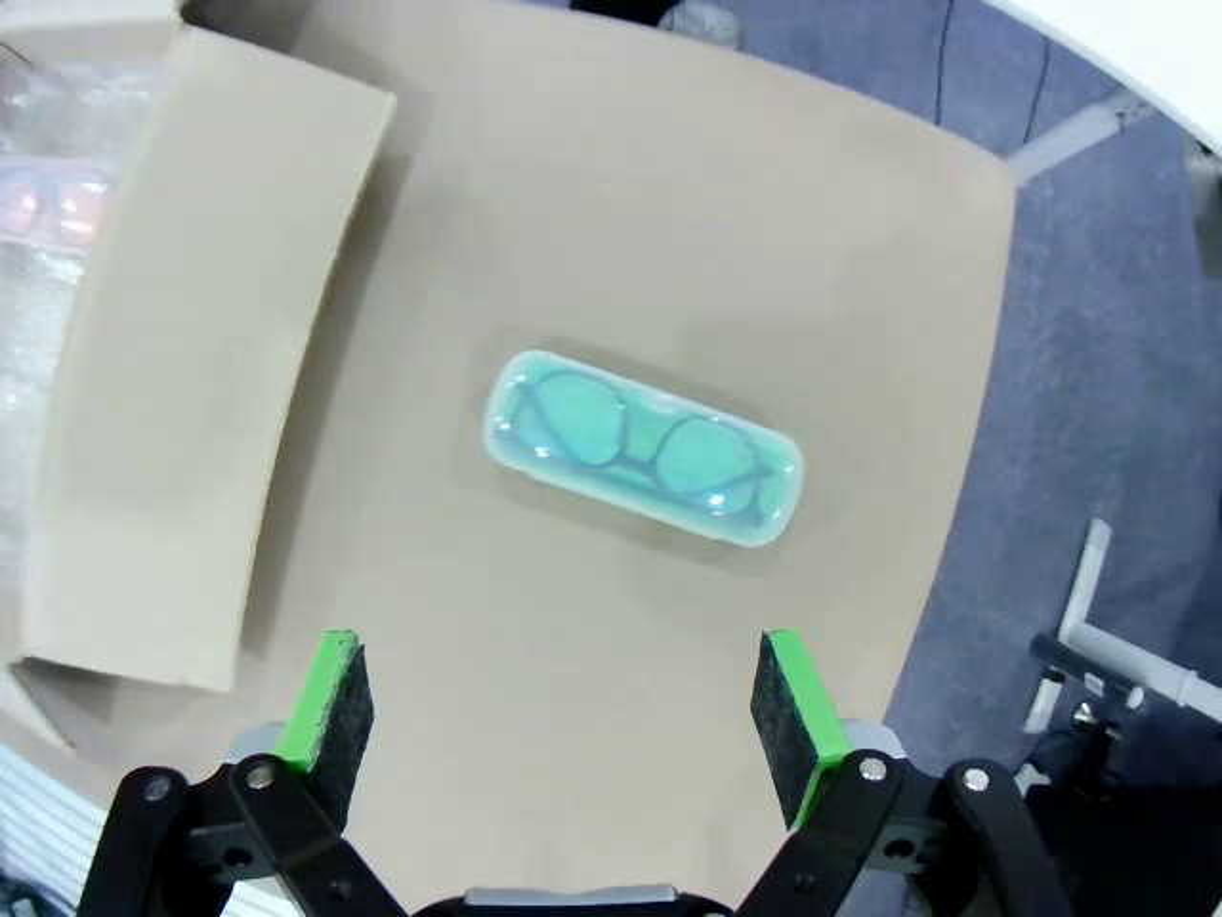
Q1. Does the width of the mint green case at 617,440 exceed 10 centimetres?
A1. no

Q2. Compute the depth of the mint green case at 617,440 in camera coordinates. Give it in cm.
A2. 33.8

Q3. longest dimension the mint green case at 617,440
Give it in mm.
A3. 162

